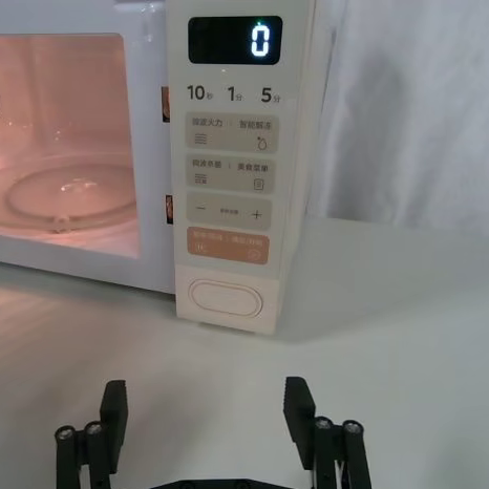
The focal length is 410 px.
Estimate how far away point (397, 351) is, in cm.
32.4
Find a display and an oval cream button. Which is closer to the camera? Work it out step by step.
Display: at (250, 39), depth ≈ 22.3 cm
Oval cream button: at (224, 298), depth ≈ 31.7 cm
Depths: 22.3 < 31.7
Closer to the camera: display
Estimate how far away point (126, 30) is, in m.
0.24
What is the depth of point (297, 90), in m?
0.23
